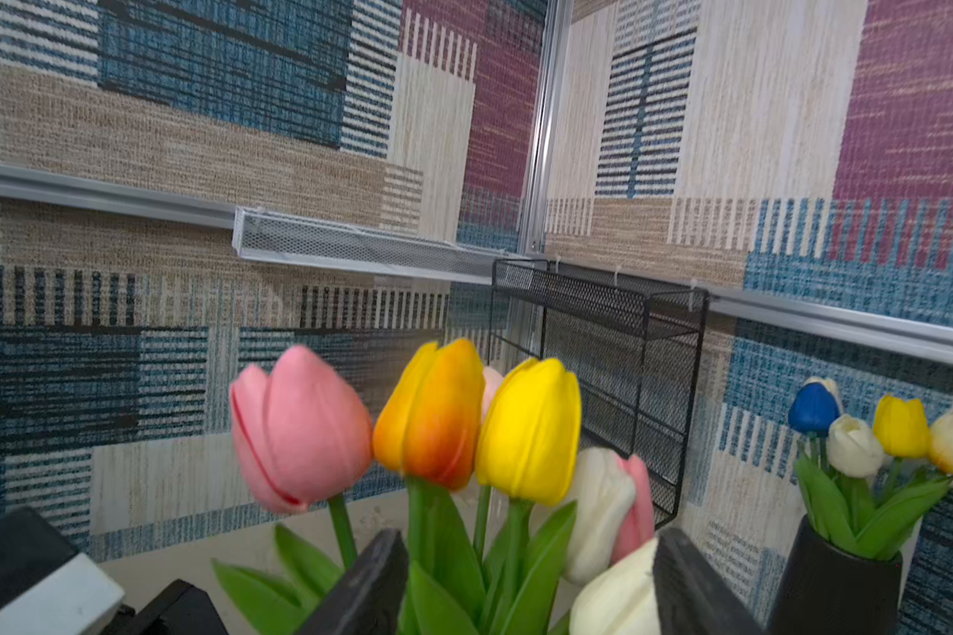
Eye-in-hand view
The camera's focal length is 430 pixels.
In a left-right mirrored copy of the photo, which side of the yellow tulip at column 531, row 435 is the black vase on, right or left?
Answer:
Left
Were the photo printed and hung upside down on a wall, which of the yellow tulip at column 531, row 435 or the black vase would be seen nearer the ceiling?
Answer:
The black vase
To move the yellow tulip at column 531, row 435 onto the spot of the pink tulip at column 300, row 419 by the shortest path, which way does it go in the image, right or left?
Answer:
Left
Is the gripper's right side, from the camera's view, the side facing the black vase?
Answer:
Yes
Answer true or false: in the wrist camera view, the gripper is to the right of the pink tulip at column 300, row 419.
Answer:
True
